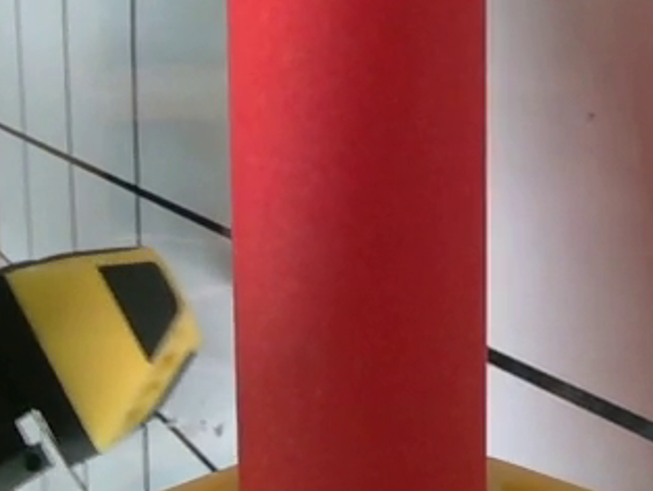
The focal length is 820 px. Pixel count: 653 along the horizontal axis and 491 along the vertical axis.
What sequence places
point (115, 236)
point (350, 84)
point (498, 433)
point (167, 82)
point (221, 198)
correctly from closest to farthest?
point (350, 84) < point (498, 433) < point (221, 198) < point (167, 82) < point (115, 236)

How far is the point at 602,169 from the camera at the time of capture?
15.7cm

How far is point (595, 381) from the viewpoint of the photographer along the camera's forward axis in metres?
0.165

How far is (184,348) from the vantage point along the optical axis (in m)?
0.229

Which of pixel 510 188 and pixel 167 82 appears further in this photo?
pixel 167 82

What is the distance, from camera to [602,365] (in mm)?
163

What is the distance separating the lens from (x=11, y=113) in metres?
0.555

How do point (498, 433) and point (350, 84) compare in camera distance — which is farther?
point (498, 433)

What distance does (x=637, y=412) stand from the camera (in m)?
0.158

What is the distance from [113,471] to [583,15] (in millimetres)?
376

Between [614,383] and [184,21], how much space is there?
0.698ft

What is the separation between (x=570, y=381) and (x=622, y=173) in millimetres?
46

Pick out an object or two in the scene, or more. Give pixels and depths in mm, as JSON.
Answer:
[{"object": "paper", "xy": [352, 169], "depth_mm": 55}]

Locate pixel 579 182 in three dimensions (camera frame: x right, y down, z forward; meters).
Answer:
(0.050, -0.013, 0.162)

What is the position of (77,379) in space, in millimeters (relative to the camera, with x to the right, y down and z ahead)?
(-69, 37, 232)

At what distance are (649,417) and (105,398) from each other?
142 mm

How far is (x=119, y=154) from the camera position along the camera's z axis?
38.2 centimetres

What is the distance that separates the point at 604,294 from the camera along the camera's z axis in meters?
0.160
